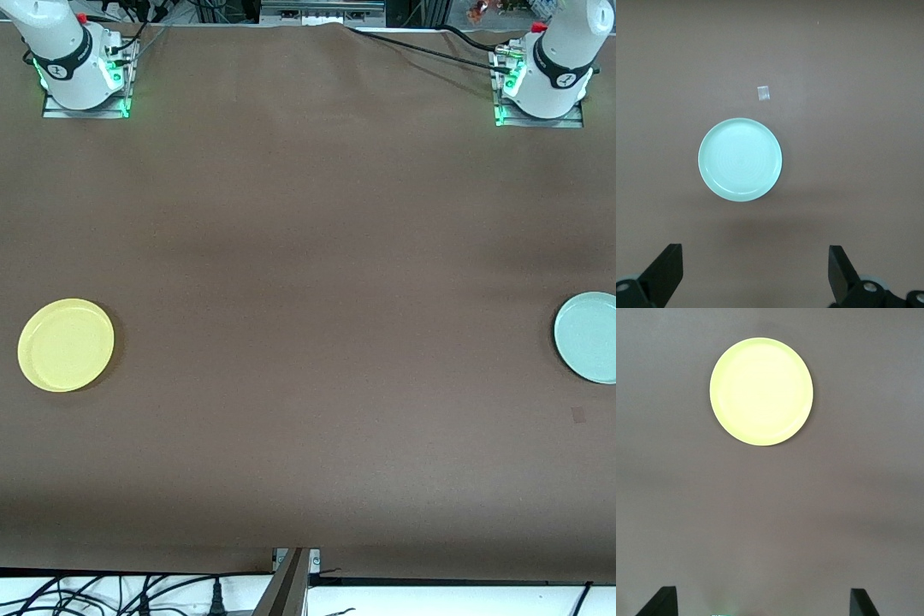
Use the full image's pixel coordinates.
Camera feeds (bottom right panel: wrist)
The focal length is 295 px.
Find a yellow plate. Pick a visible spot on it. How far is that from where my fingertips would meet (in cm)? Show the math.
Where the fingertips would meet: pixel (766, 595), depth: about 16.4 cm
Yellow plate: pixel (761, 391), depth: about 53.8 cm
Ahead = object depth - fingertip depth = 53.8 - 16.4 = 37.4 cm
Right of the fingertips: about -3.5 cm
Down from the fingertips: about -23.9 cm
Total distance = sqrt(ahead^2 + right^2 + down^2) = sqrt(37.4^2 + (-3.5)^2 + (-23.9)^2) = 44.5 cm
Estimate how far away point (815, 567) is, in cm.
65.8
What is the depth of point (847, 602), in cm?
68.7
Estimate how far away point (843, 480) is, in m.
0.590
